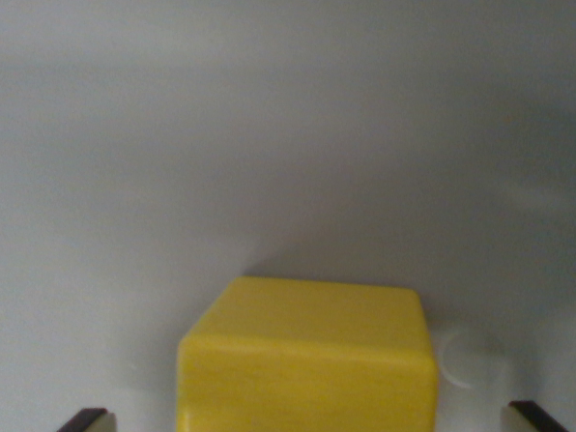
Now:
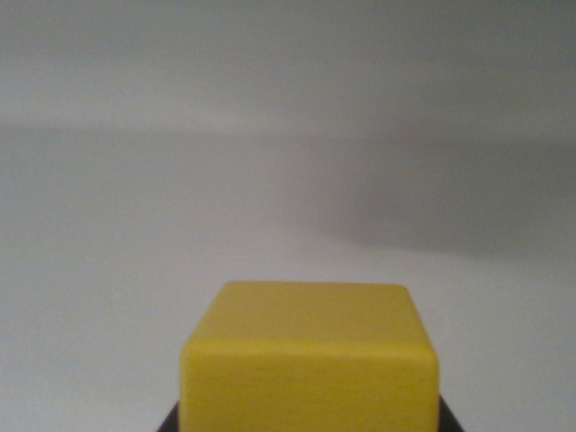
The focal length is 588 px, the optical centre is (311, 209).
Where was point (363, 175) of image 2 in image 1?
[373, 130]
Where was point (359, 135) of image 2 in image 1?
[365, 68]
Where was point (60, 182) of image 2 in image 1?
out of view
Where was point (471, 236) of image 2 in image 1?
[537, 224]
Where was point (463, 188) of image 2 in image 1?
[527, 150]
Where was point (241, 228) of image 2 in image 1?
[187, 213]
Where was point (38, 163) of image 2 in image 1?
out of view
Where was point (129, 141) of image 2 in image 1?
[16, 80]
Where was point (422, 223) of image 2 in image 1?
[463, 205]
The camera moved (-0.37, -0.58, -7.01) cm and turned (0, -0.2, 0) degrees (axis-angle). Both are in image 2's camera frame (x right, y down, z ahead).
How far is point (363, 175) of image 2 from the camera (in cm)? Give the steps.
In image 1: (373, 130)
Lens distortion: small
Without the rotation = (373, 130) rotated by (0, 0.2, 0) degrees = (375, 130)
Shift in y = 130 − 175 = -45 px
Pixels from centre = 130 − 209 = -79 px
Depth = (focal length × move down − pixels from centre × move ahead) ÷ shift = (588 × (-0.58) − (-79) × (-7.01)) ÷ (-45) = (-341.04 − 553.79) ÷ (-45) = -894.83 ÷ (-45) = 19.9 cm
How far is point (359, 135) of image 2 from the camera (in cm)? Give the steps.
In image 1: (365, 68)
Lens distortion: small
Without the rotation = (365, 68) rotated by (0, 0.2, 0) degrees = (367, 68)
Shift in y = 68 − 135 = -67 px
Pixels from centre = 68 − 209 = -141 px
Depth = (focal length × move down − pixels from centre × move ahead) ÷ shift = (588 × (-0.58) − (-141) × (-7.01)) ÷ (-67) = (-341.04 − 988.41) ÷ (-67) = -1329.45 ÷ (-67) = 19.8 cm
